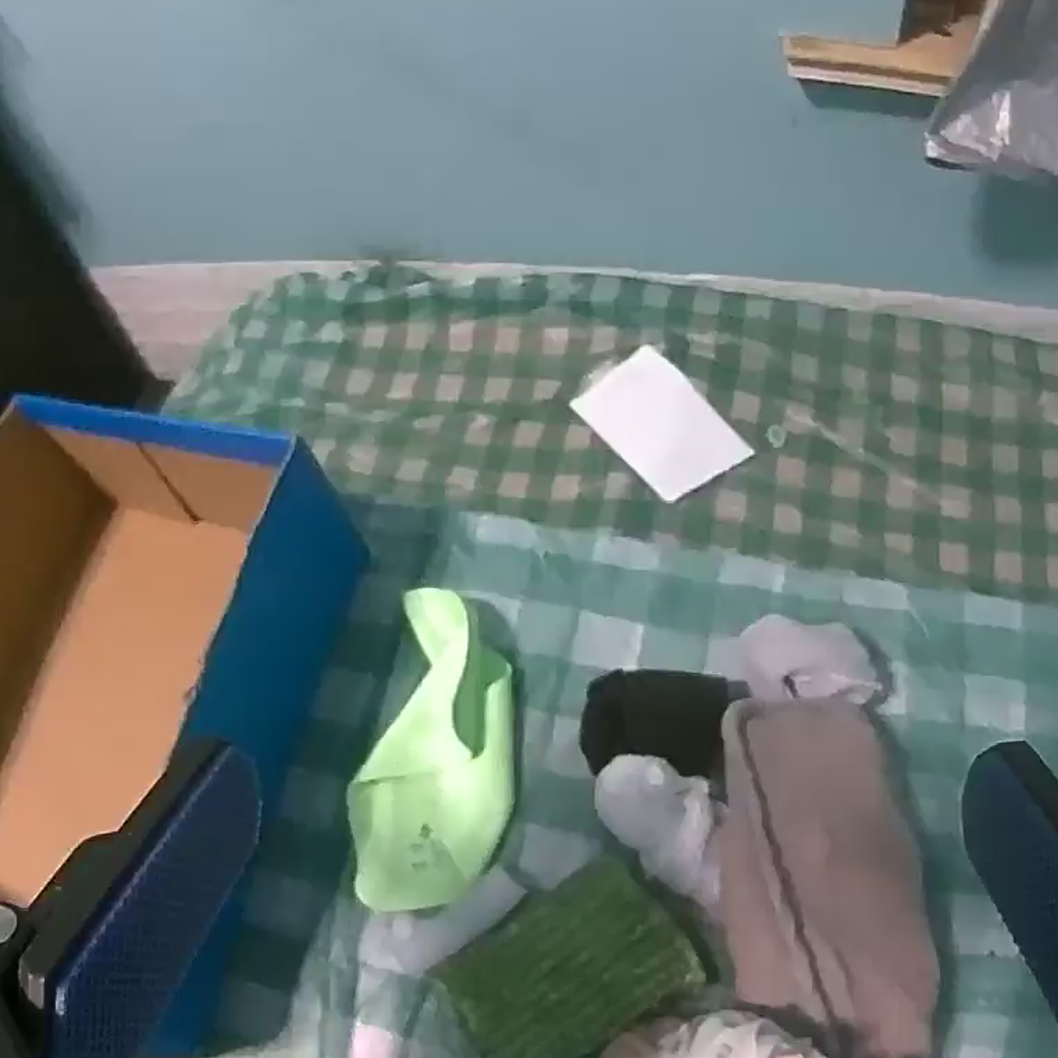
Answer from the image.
Is it left or right that the blue-sided cardboard box at pixel <116, 583> needs to move in order to be horizontally centred in the image? Answer: right
Based on the photo, is the white paper at pixel <648, 414> too wide to grip with fingers that open to 200 mm? Answer: nope
For reaching the green checked cloth at pixel <919, 452>, does the brown garment at pixel <826, 929> go up or down in the picture? Answer: up
To get the brown garment at pixel <826, 929> over to the blue-sided cardboard box at pixel <116, 583>, would it have to go right or left in the image? Answer: left
For the blue-sided cardboard box at pixel <116, 583> to reach the white paper at pixel <648, 414>, which vertical direction in the image does it need to move? Answer: up
The white paper at pixel <648, 414> is the target. Which way does the green checked cloth at pixel <919, 452> have to move in the image to reach it, right or left? Answer: left
When the blue-sided cardboard box at pixel <116, 583> is the comparison point, does the white paper at pixel <648, 414> sit closer to the camera or farther from it? Answer: farther
